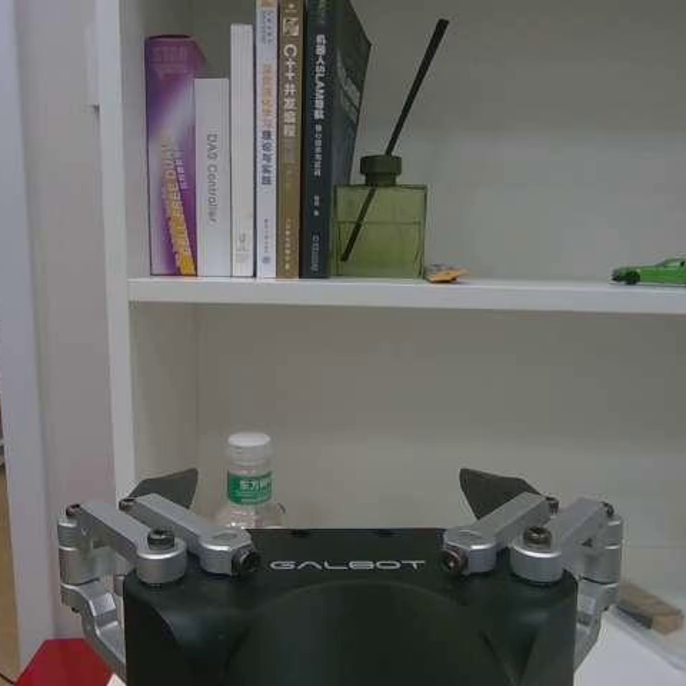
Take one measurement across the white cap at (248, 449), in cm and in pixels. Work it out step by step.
True span: about 3.9 cm
Opposite edges: (227, 449), (272, 449)
Apparent span = 272 - 227 = 45 px
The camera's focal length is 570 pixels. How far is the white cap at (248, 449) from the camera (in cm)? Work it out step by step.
Distance from the camera = focal length * true span / apparent span = 570 * 3.9 / 45 = 49.4 cm
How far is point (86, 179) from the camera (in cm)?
68.8
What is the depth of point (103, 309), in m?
0.71
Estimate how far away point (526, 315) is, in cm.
68.5
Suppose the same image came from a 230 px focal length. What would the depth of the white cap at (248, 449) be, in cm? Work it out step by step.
Distance from the camera = focal length * true span / apparent span = 230 * 3.9 / 45 = 19.9 cm
